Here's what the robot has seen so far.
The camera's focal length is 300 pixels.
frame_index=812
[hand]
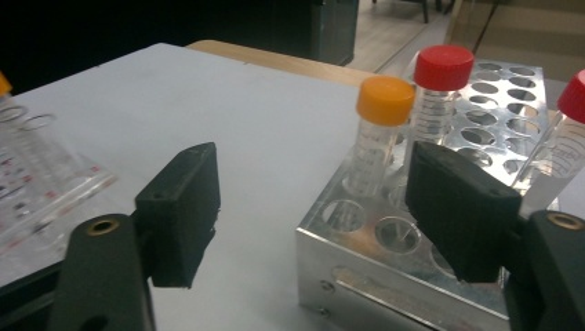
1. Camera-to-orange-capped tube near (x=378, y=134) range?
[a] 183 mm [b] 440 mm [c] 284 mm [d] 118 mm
[d] 118 mm
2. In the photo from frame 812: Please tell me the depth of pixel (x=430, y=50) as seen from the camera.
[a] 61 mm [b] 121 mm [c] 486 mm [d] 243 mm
[b] 121 mm
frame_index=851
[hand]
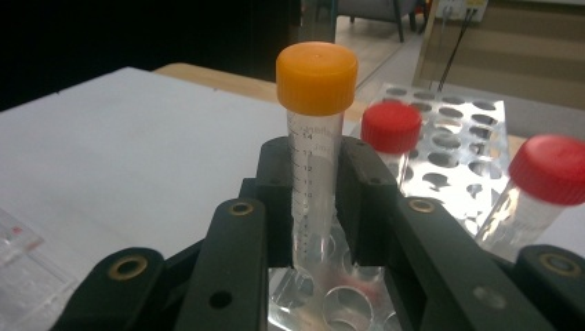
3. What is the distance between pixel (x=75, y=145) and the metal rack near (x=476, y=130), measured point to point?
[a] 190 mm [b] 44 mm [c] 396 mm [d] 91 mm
[c] 396 mm
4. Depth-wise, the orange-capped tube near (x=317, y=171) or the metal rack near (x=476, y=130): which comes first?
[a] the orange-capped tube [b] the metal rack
[a] the orange-capped tube
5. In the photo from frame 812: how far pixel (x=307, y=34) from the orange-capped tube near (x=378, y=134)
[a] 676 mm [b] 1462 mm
[b] 1462 mm
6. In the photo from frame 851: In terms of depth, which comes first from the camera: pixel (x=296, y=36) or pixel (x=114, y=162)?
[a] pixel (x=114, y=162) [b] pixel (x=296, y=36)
[a] pixel (x=114, y=162)
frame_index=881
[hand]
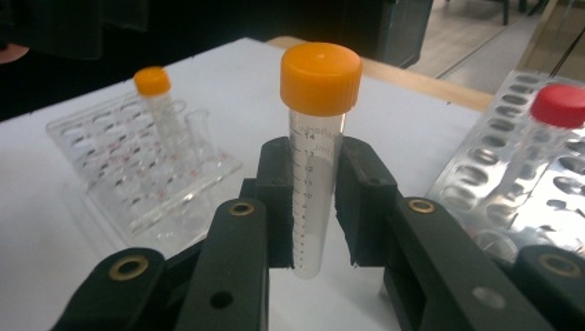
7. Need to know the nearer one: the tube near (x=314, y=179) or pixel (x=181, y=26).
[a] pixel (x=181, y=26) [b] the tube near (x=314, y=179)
[b] the tube near (x=314, y=179)
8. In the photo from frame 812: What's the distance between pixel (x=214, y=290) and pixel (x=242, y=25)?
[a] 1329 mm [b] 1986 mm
[a] 1329 mm
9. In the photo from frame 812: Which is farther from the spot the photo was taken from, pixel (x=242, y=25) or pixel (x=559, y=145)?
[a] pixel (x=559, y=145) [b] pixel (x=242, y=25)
[b] pixel (x=242, y=25)
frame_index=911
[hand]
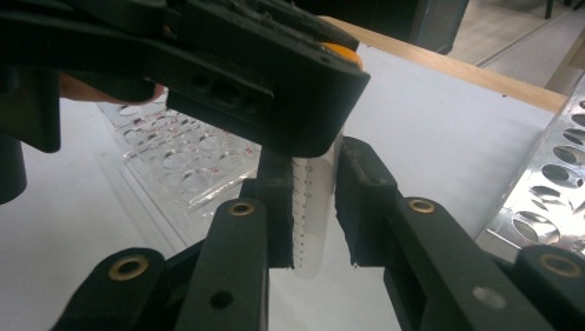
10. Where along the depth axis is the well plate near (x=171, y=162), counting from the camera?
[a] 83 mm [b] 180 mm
[b] 180 mm
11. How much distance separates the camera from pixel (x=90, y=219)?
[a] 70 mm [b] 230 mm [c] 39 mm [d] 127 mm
[b] 230 mm
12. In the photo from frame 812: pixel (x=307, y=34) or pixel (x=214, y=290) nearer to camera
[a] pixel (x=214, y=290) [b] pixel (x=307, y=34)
[a] pixel (x=214, y=290)
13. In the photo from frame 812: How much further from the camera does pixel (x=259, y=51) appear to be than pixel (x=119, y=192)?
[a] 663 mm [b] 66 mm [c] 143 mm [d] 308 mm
[d] 308 mm
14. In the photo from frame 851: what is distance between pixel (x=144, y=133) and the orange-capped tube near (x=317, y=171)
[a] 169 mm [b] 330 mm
[b] 330 mm
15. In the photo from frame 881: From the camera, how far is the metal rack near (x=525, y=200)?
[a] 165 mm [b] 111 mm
[a] 165 mm
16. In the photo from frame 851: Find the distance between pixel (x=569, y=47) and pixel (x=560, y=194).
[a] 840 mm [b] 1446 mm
[b] 1446 mm
